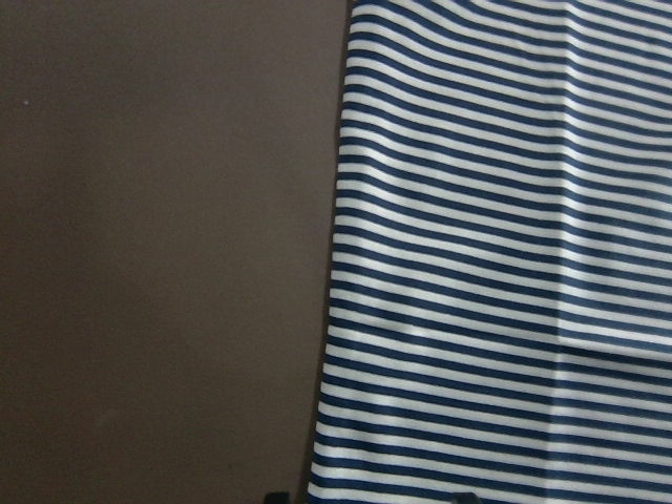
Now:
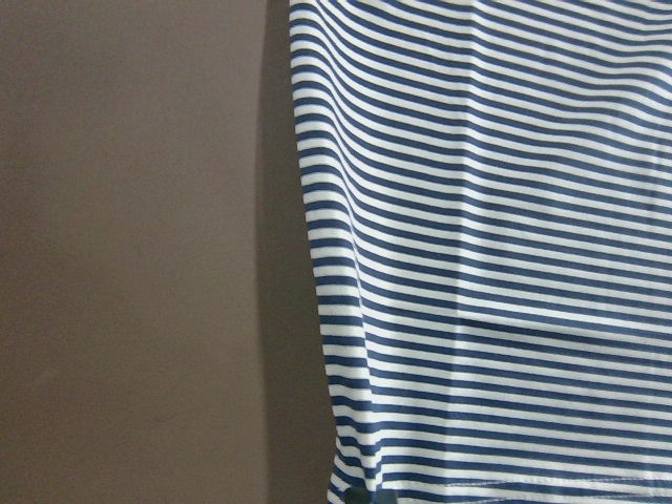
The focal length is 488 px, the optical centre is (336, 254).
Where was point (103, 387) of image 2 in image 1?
[166, 431]
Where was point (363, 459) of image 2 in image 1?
out of view
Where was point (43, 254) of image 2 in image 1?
[102, 283]
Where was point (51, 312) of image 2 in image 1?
[111, 347]
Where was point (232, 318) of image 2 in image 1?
[306, 353]
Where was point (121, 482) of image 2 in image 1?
out of view
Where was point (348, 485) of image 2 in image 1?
out of view
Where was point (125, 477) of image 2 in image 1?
out of view
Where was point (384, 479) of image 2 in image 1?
out of view
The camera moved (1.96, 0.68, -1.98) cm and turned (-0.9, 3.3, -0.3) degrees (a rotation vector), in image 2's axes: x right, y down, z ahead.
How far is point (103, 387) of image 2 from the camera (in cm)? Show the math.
Match in image 1: (166, 431)
Lens distortion: small
With the camera's turn undone = (166, 431) rotated by (0.9, -3.3, 0.3) degrees = (134, 425)
Shift in y = 425 - 387 = 38 px
Pixels from centre = 425 - 254 = 171 px
Depth = (focal length * move down - pixels from centre * move ahead) / shift = (488 * 0.68 - 171 * (-1.98)) / 38 = (331.84 - (-338.58)) / 38 = 670.42 / 38 = 17.6 cm
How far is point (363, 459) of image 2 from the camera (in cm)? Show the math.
Match in image 1: out of view, so can't triangulate
Estimated depth: about 16.4 cm
